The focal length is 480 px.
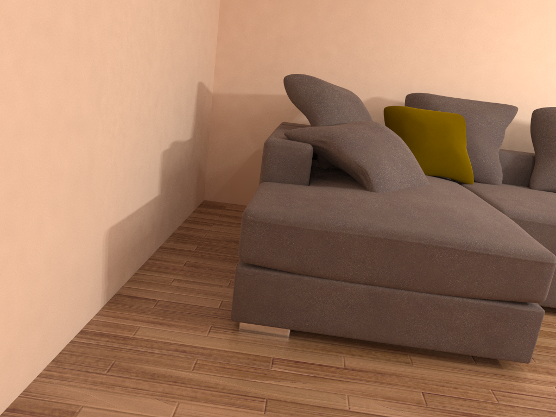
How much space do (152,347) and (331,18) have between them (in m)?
2.82

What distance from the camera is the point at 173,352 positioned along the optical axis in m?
1.87

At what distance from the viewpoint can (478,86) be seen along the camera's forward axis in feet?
12.2

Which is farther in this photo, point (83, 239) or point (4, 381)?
point (83, 239)

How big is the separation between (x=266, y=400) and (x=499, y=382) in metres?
0.97

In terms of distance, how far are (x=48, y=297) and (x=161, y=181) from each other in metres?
1.24

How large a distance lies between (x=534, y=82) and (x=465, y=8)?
0.78 meters

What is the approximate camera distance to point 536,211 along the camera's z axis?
8.31 ft

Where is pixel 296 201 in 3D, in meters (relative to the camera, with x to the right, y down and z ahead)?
(0.08, -0.03, 2.10)

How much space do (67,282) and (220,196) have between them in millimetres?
2369

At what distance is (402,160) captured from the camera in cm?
259

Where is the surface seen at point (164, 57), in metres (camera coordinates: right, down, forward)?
(-0.60, -0.80, 2.55)

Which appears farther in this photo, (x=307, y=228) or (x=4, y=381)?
(x=307, y=228)

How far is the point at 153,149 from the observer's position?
257 centimetres

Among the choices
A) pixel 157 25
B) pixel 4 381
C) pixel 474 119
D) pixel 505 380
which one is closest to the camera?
pixel 4 381

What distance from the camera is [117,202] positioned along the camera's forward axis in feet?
7.07

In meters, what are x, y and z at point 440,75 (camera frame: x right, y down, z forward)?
(1.25, -1.02, 3.71)

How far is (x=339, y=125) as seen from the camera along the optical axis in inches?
109

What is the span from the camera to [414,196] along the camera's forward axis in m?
2.34

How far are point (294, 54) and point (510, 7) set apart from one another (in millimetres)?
1627

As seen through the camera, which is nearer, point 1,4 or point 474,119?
point 1,4

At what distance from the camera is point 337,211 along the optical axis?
201cm

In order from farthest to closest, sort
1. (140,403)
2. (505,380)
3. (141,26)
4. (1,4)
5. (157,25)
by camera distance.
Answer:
(157,25) > (141,26) > (505,380) > (140,403) > (1,4)
